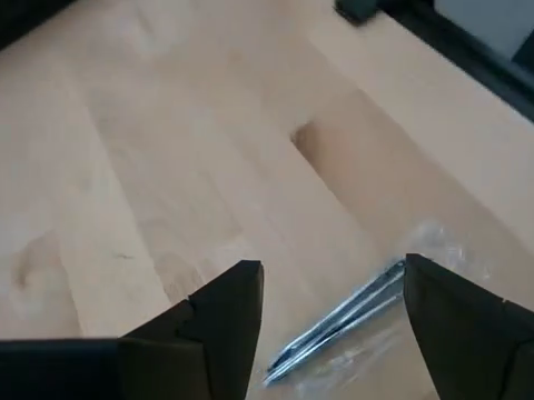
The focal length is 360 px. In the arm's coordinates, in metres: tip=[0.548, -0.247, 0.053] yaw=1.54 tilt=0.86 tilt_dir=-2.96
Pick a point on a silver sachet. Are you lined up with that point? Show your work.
Silver sachet: at (354, 320)
Spot straight below the gripper: (351, 301)
Offset right in the picture ≈ 0.000 m
Offset up in the picture ≈ -0.008 m
Picture right, in the arm's axes = (cos(yaw), sin(yaw)) = (cos(1.54), sin(1.54)) = (0.031, 1.000)
Picture up, in the arm's axes = (-sin(yaw), cos(yaw)) = (-1.000, 0.031)
Move = offset right × picture right + offset up × picture up = 0.000 × (0.031, 1.000) + (-0.008) × (-1.000, 0.031) = (0.008, 0.000) m
New position = tip + move = (0.548, -0.247) + (0.008, 0.000) = (0.556, -0.247) m
Distance to move = √(0.008² + 0.000²) = 0.008 m
Lined up (within 0.02 m)? 0.008 < 0.02, so yes
